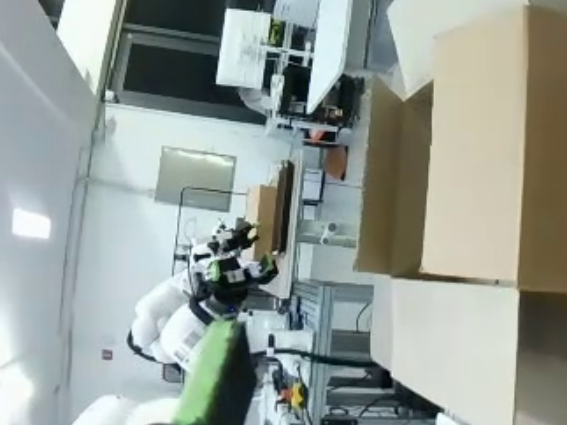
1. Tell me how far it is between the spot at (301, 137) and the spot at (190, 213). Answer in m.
1.25 metres
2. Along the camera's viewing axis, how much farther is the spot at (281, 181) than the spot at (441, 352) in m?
2.06 metres
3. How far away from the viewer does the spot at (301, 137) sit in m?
5.96 metres
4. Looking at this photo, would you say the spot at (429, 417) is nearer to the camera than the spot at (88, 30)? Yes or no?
yes
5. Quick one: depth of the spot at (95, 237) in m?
5.58 metres
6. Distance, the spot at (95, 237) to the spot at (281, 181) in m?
3.36 metres
